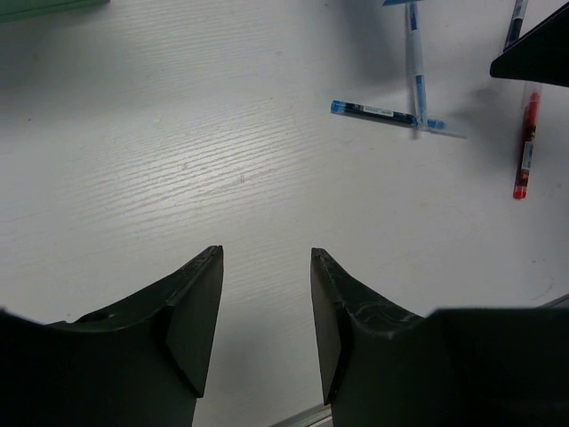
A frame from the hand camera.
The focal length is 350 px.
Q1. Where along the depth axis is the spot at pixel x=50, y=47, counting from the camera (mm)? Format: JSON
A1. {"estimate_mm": 280}

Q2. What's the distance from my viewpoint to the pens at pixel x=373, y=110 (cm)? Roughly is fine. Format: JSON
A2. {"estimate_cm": 32}

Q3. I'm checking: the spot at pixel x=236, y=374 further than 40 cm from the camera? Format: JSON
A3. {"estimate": false}

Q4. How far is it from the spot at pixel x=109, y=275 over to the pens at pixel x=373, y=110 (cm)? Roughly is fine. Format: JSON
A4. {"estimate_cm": 27}

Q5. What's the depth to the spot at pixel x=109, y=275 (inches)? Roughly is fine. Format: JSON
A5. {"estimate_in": 11}

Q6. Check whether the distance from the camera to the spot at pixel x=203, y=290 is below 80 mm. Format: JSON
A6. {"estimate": false}

